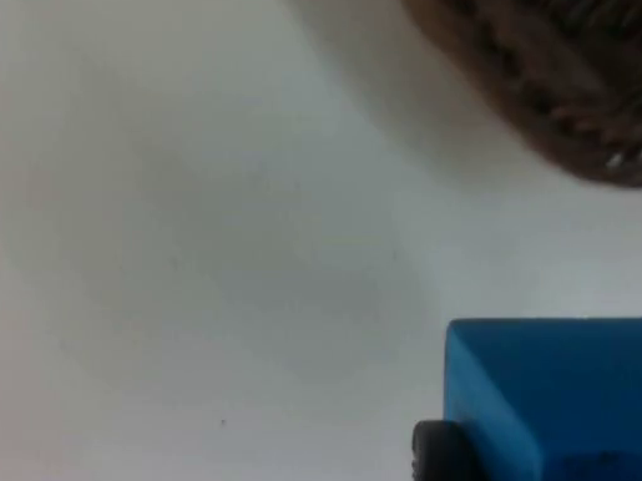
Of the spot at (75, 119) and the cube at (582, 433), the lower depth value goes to the cube at (582, 433).
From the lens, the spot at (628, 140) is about 0.17 m away.
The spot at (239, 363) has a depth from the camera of 0.23 m.
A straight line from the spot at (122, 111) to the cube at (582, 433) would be 0.18 m long.
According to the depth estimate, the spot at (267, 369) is 0.23 m from the camera.
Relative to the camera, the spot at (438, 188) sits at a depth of 0.23 m.
